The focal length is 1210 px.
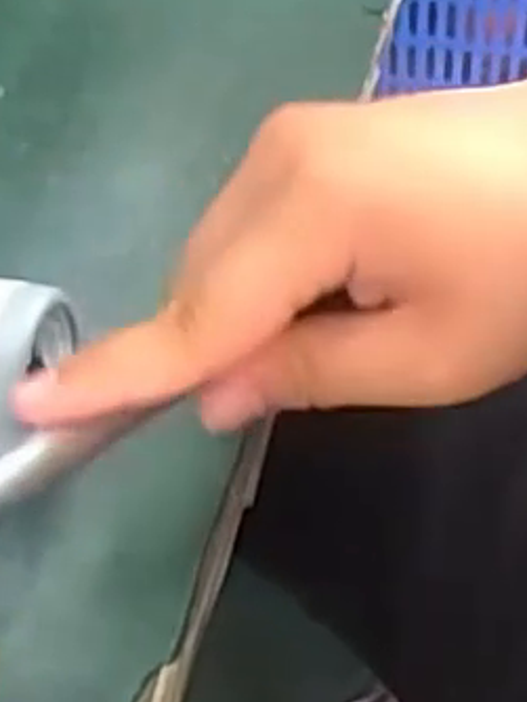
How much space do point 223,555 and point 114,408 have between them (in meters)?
0.081

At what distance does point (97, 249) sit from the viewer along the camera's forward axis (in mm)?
408

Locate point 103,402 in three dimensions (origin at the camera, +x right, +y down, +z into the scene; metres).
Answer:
(-0.038, 0.012, 0.292)

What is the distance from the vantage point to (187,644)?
0.341 m

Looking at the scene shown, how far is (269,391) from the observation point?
0.320 m

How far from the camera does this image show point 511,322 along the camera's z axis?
305 mm

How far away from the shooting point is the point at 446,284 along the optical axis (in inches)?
11.62

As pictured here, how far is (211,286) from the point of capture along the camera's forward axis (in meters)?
0.294

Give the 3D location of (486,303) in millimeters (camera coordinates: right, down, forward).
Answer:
(54, -12, 299)

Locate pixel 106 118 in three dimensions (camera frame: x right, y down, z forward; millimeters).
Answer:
(-57, -85, 435)

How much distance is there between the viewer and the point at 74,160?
42.5 centimetres

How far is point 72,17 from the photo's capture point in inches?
18.46

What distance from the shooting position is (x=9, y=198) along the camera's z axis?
1.370 ft
